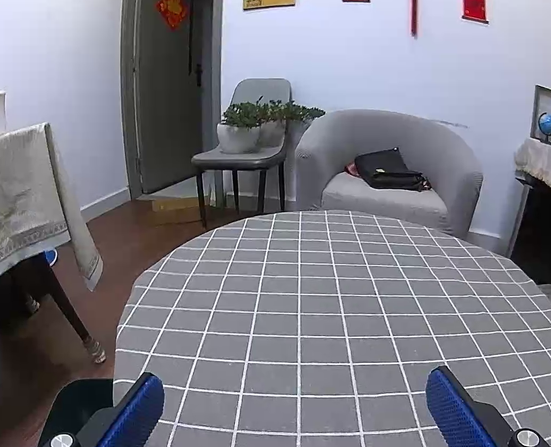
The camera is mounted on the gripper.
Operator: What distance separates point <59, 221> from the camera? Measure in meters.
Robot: About 0.64 m
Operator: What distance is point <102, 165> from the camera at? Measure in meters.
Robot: About 2.17 m
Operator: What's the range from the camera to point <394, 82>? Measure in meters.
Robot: About 1.54 m
